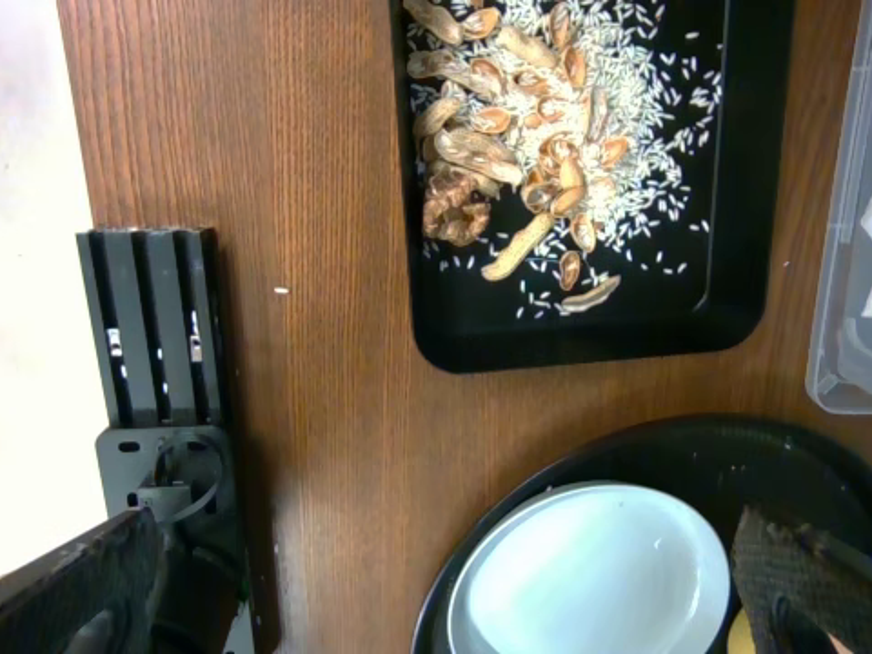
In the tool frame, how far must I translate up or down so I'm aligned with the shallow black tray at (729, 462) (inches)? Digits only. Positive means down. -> 7
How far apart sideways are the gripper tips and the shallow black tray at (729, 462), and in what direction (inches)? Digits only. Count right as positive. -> 7
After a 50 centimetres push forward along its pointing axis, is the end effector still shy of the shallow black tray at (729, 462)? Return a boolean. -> False
